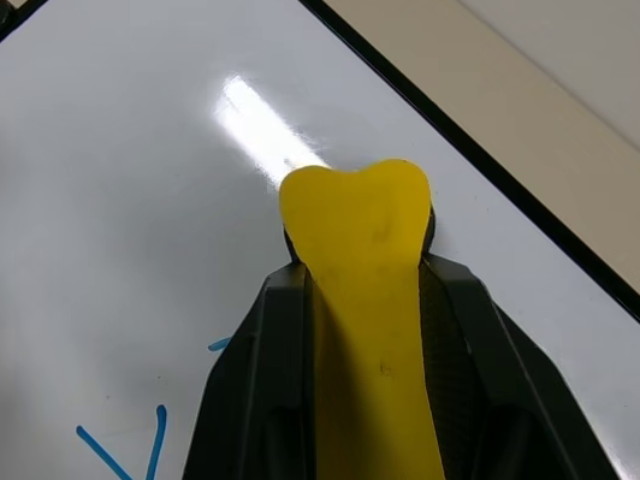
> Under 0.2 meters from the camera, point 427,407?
yes
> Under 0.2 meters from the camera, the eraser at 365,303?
yes
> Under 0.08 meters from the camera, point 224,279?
no
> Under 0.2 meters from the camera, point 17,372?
yes
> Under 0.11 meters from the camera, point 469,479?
yes
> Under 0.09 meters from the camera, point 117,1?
no
